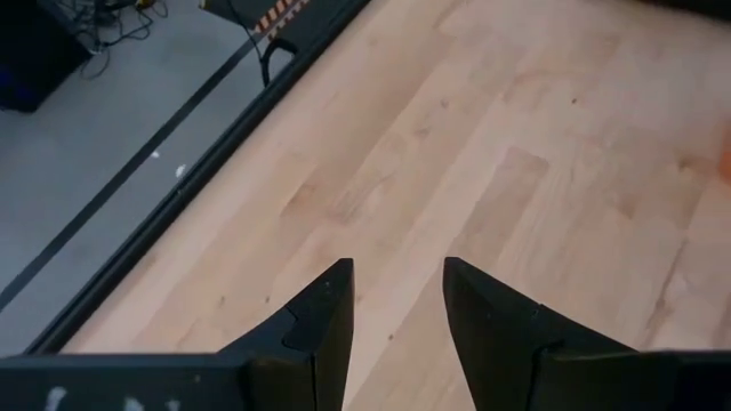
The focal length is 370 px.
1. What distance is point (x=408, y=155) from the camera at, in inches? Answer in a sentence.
In this image, the depth of point (x=408, y=155) is roughly 17.4 in.
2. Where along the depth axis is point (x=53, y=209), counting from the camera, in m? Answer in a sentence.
The range from the camera to point (x=53, y=209) is 1.568 m.
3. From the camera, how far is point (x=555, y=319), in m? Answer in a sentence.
The distance from the camera to point (x=555, y=319) is 0.066 m.
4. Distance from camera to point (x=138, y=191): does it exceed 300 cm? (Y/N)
N
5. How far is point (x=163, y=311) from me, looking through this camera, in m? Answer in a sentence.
In this image, the depth of point (x=163, y=311) is roughly 0.414 m.
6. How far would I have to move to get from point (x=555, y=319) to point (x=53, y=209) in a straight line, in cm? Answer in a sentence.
Taking depth into account, point (x=555, y=319) and point (x=53, y=209) are 204.3 cm apart.
